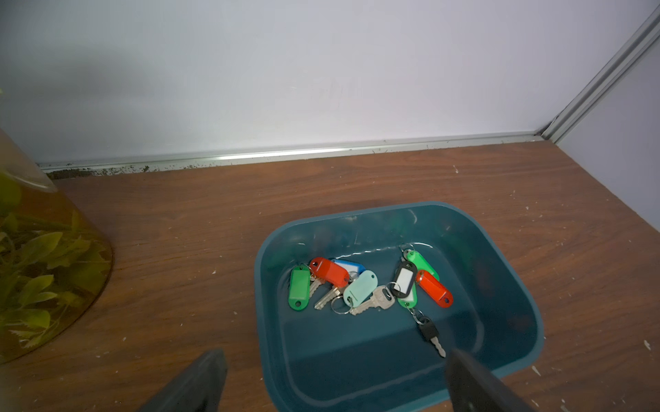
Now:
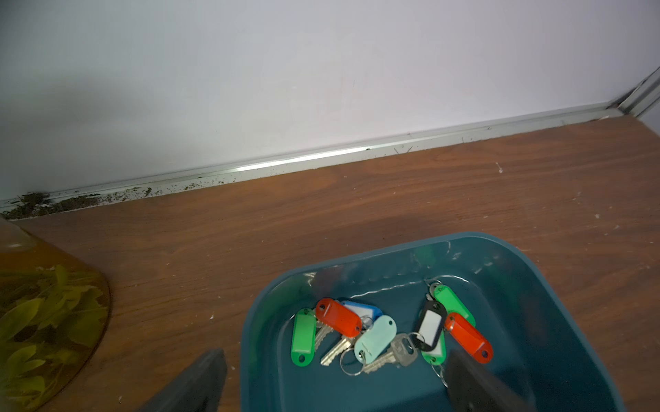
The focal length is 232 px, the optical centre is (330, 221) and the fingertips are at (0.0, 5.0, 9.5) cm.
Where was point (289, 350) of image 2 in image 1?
[287, 297]
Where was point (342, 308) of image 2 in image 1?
[332, 264]
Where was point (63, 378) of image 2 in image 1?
[65, 320]
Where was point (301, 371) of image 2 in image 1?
[298, 313]
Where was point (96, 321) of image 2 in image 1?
[99, 273]
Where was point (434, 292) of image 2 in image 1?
[407, 255]
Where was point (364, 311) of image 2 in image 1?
[351, 267]
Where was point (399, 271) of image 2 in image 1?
[379, 237]
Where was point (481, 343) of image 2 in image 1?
[444, 292]
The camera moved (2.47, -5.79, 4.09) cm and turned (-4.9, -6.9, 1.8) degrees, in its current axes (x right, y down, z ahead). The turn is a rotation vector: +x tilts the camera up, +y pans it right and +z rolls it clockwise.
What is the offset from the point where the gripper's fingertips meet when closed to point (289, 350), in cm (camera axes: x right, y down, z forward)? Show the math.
In image 1: (287, 297)
Lens distortion: small
Without the rotation = (287, 297) rotated by (4.9, 6.9, -1.8) degrees = (318, 275)
Shift in y = 275 - 350 = -75 px
Pixels from centre = 275 - 221 = 54 px
Depth = (focal length * move down - pixels from centre * move ahead) / shift = (232 * (-5.79) - 54 * 4.09) / (-75) = (-1343.28 - 220.86) / (-75) = -1564.14 / (-75) = 20.9 cm
Right of the camera ~ -3.6 cm
Down from the camera ~ 10.8 cm
Offset = (right, down, depth) - fingertips = (-3.6, 10.8, 20.9) - (0.0, 5.0, 9.5) = (-3.6, 5.8, 11.4) cm
If I closed now, would that point be between the fingertips? no
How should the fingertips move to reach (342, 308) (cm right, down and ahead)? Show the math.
In image 1: (332, 264)
Lens distortion: small
Without the rotation = (332, 264) rotated by (4.9, 6.9, -1.8) degrees = (361, 243)
Shift in y = 243 - 308 = -65 px
Pixels from centre = 243 - 221 = 22 px
Depth = (focal length * move down - pixels from centre * move ahead) / shift = (232 * (-5.79) - 22 * 4.09) / (-65) = (-1343.28 - 89.98) / (-65) = -1433.26 / (-65) = 22.1 cm
Right of the camera ~ 1.1 cm
Down from the camera ~ 7.6 cm
Offset = (right, down, depth) - fingertips = (1.1, 7.6, 22.1) - (0.0, 5.0, 9.5) = (1.1, 2.6, 12.6) cm
If I closed now, would that point be between the fingertips? no
